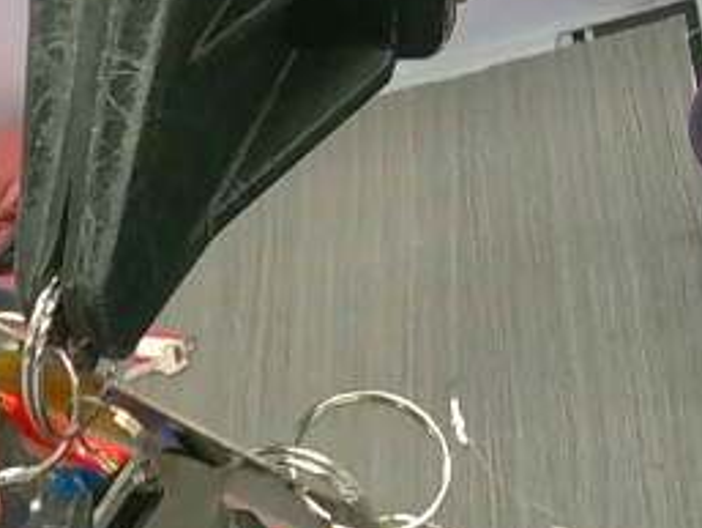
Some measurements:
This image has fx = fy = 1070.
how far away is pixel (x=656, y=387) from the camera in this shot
About 24.4in

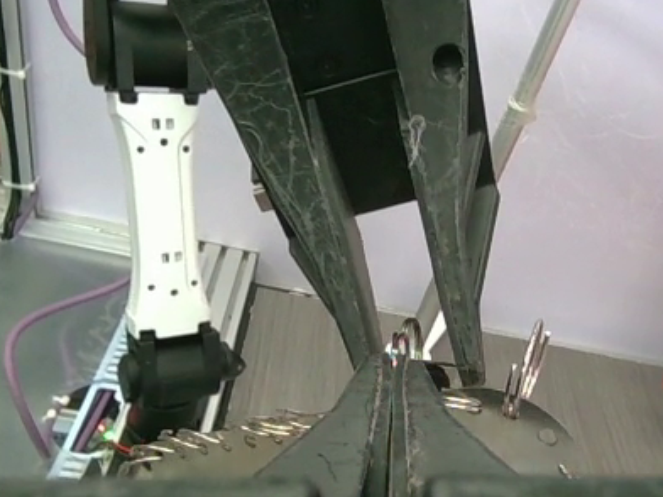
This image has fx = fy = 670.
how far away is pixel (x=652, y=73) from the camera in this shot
About 28.7in

